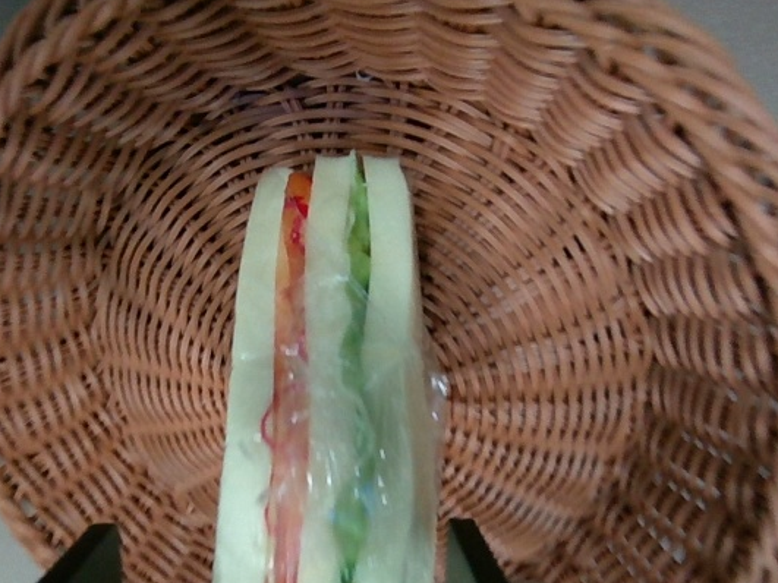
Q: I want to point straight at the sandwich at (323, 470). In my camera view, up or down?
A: Up.
